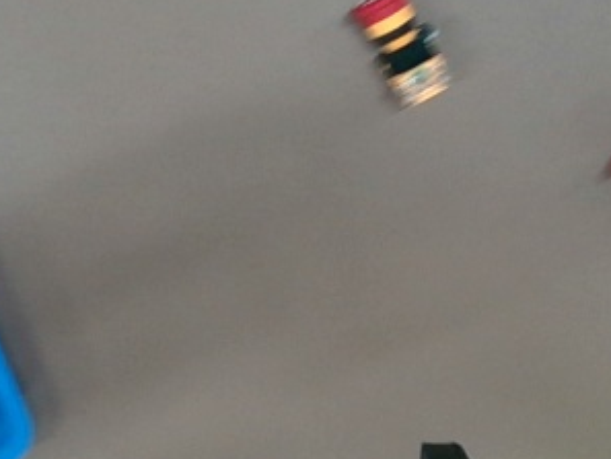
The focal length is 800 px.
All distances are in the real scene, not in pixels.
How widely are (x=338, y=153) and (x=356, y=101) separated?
0.129ft

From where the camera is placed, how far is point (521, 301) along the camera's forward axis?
61.0 cm

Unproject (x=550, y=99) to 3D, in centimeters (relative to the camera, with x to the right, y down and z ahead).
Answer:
(16.9, -9.1, 56.3)

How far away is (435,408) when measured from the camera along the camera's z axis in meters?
0.637

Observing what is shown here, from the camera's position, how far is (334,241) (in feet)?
1.953

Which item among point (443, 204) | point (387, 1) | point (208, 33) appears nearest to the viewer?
point (387, 1)

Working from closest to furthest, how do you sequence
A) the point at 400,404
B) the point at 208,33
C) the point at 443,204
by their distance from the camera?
the point at 208,33 < the point at 443,204 < the point at 400,404

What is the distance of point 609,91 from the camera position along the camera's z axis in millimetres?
562

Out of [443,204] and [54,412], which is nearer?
[443,204]

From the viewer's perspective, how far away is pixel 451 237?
0.594 metres

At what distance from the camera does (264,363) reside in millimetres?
625

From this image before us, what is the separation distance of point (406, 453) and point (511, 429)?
0.083 m

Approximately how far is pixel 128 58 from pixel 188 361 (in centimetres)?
23.8

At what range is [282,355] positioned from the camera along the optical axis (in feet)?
2.044

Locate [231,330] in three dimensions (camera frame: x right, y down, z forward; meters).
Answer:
(-0.058, 0.077, 0.617)

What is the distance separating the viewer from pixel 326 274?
1.978 feet

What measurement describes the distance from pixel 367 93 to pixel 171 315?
22.5 cm

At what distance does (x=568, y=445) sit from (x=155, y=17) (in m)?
0.452

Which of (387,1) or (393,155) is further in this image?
(393,155)

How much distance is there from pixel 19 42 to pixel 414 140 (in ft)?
0.956

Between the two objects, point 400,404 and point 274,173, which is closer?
point 274,173

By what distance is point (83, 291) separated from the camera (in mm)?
607

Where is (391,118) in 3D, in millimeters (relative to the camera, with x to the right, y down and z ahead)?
(60, -79, 567)
